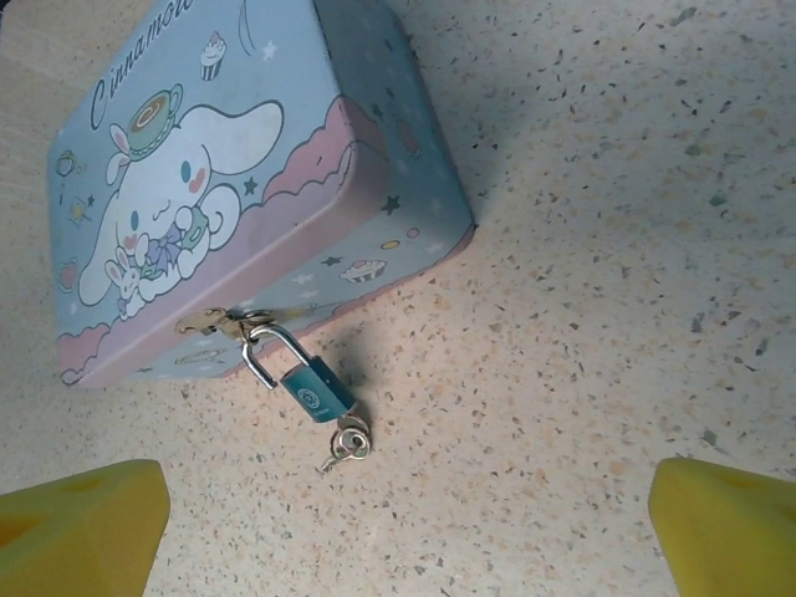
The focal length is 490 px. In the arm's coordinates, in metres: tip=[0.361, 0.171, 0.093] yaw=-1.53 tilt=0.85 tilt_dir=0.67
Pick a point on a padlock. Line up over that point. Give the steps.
Padlock: pixel (311, 382)
Where the gripper would land: (546, 446)
Error right in the picture ≈ -0.083 m
Error up in the picture ≈ 0.022 m
Picture right, in the arm's axes = (cos(yaw), sin(yaw)) = (cos(-1.53), sin(-1.53)) = (0.041, -0.999)
Picture up, in the arm's axes = (-sin(yaw), cos(yaw)) = (0.999, 0.041)
Move = error right × picture right + error up × picture up = -0.083 × (0.041, -0.999) + 0.022 × (0.999, 0.041) = (0.019, 0.084) m
Target = tip + move = (0.361, 0.171) + (0.019, 0.084) = (0.380, 0.255) m
Length of the move = √(0.019² + 0.084²) = 0.086 m
Lined up already (within 0.02 m)? 0.086 ≥ 0.02, so no
